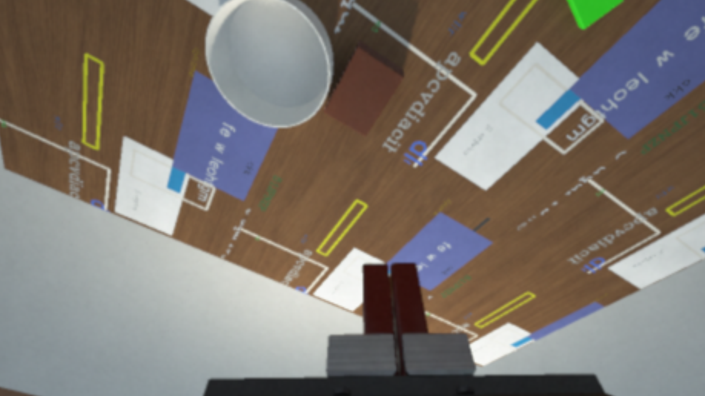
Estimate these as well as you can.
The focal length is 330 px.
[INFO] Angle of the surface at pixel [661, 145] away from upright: 90 degrees
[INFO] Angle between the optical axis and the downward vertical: 37 degrees
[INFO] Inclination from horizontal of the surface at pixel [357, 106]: 0 degrees
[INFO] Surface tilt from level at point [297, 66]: 0 degrees
